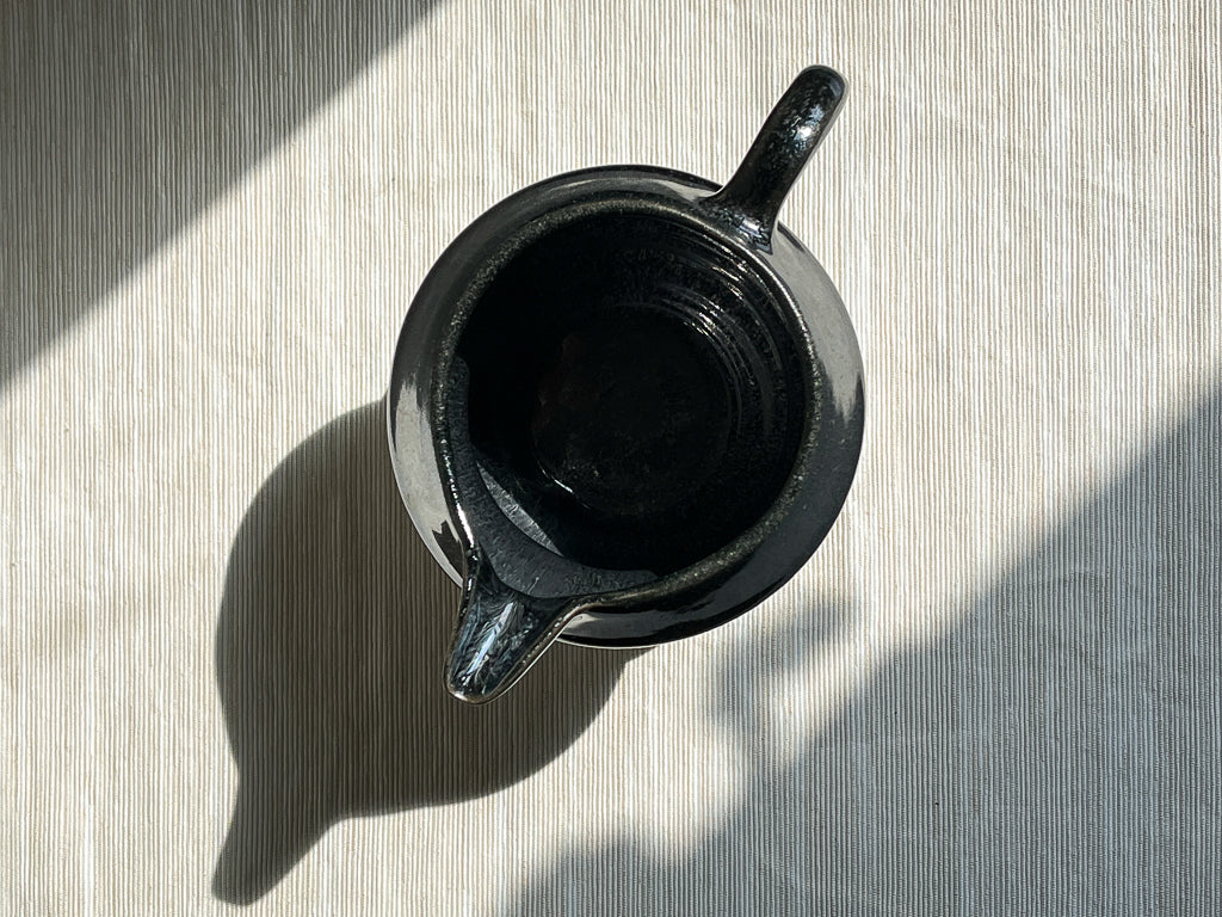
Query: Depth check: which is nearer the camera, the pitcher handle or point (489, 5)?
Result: pitcher handle
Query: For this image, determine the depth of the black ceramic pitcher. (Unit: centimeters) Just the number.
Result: 46
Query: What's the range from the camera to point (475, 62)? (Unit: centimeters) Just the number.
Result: 51
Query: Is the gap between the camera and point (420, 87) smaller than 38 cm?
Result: no
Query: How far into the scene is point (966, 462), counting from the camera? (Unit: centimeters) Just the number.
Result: 50
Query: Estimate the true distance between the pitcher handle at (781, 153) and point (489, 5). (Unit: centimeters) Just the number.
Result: 13
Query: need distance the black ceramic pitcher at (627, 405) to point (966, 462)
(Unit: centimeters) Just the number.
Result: 10
